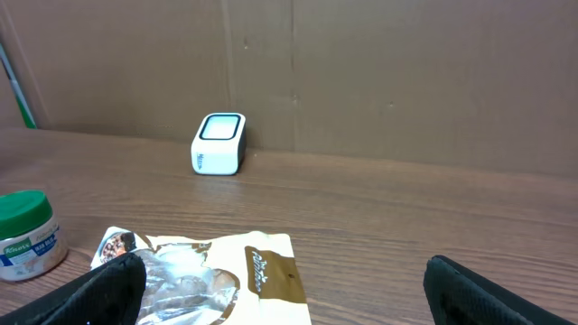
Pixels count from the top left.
Project the fingertip-to-green round cap @ (24,206) vector onto the approach axis: how long is it? A rough figure will do.
197 millimeters
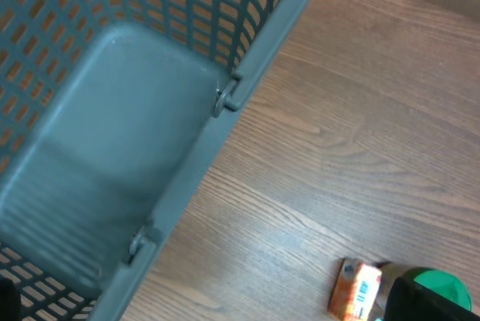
Project the fingertip-to-green round cap @ (436,280) vector onto the approach axis: how long is it? A rough figure will do.
197 millimeters
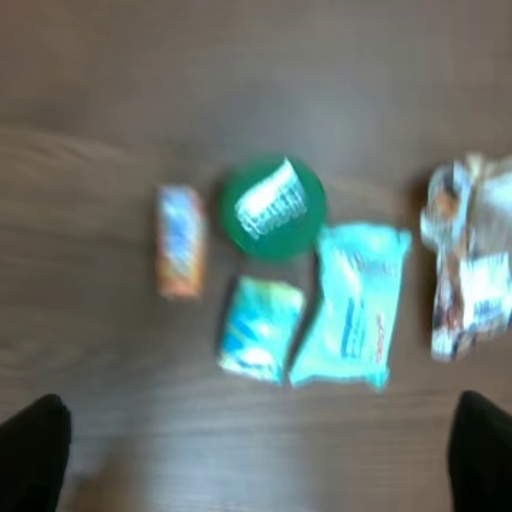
Project the fingertip-to-pale teal soft plastic packet @ (363,249) vector onto the approach axis: how long is it? A rough figure will do.
252 millimeters
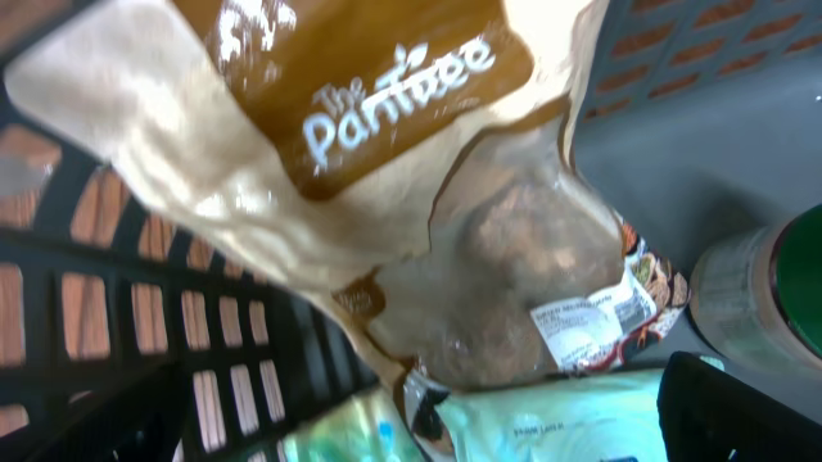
Project the fingertip-to-green-lidded jar @ (758,273) vector onto the approach axis: how long is it? A rough figure will do.
68 millimeters
